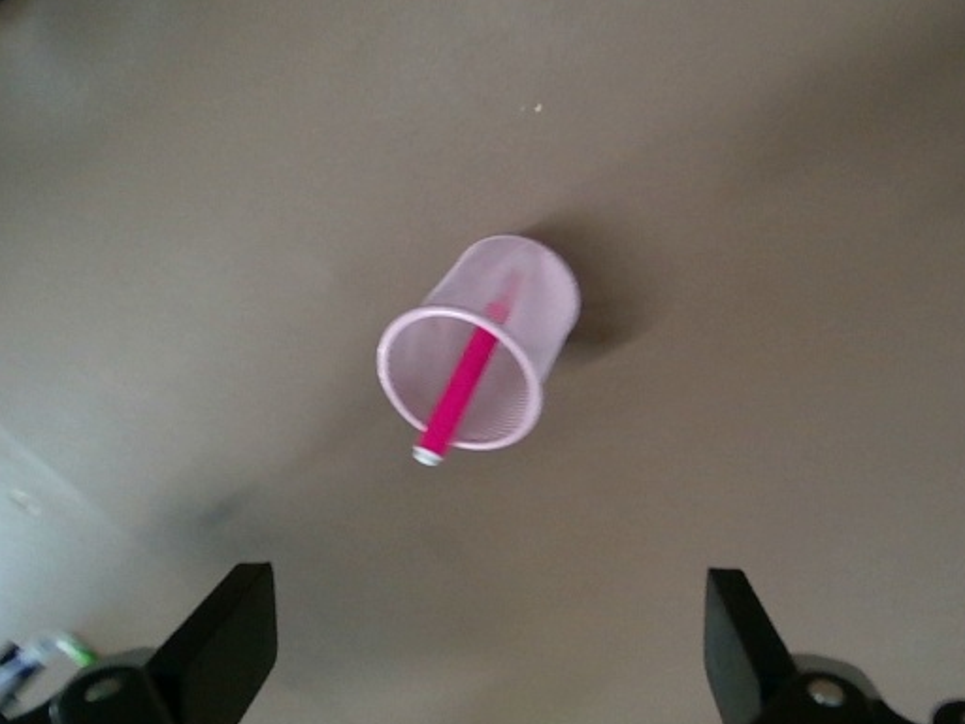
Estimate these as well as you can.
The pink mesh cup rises one hundred five millimetres from the table.
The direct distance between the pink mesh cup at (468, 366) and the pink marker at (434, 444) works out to forty-six millimetres.
